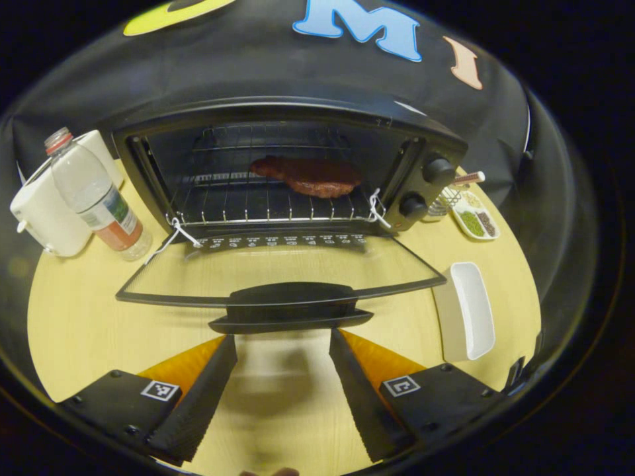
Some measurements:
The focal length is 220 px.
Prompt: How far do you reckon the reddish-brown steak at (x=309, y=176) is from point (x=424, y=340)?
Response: The distance of the reddish-brown steak at (x=309, y=176) from point (x=424, y=340) is about 26.4 cm.

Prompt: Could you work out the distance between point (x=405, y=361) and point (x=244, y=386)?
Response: distance from point (x=405, y=361) to point (x=244, y=386) is roughly 15.8 cm

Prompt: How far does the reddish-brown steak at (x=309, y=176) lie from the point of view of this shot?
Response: Along the camera's viewing axis, the reddish-brown steak at (x=309, y=176) is 23.3 cm out.

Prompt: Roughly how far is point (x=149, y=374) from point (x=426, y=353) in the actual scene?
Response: In the real scene, point (x=149, y=374) and point (x=426, y=353) are separated by 27.5 cm, point to point.

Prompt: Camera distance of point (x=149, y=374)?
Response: Point (x=149, y=374) has a depth from the camera of 5.8 cm.

